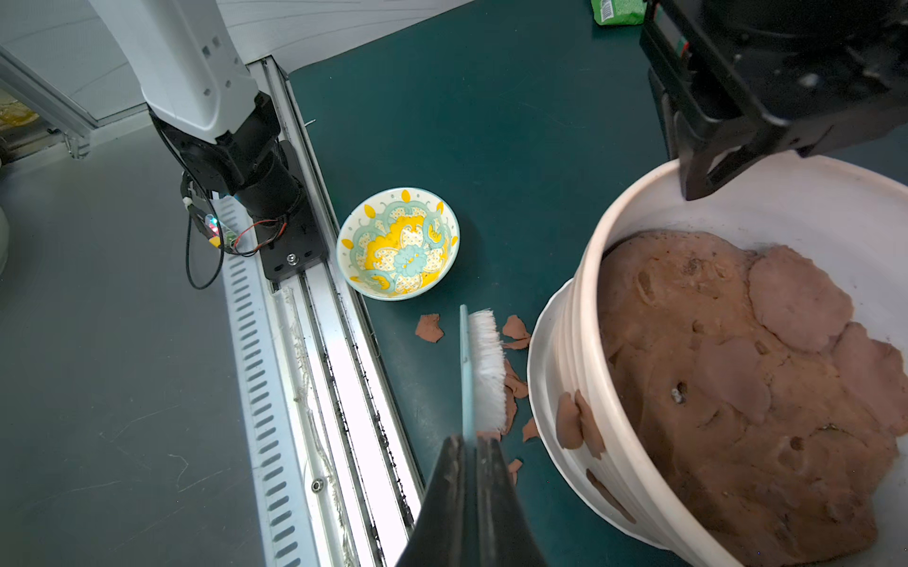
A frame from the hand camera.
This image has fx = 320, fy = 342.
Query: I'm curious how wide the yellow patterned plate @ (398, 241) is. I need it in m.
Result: 0.13 m
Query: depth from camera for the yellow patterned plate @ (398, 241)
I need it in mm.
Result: 379 mm
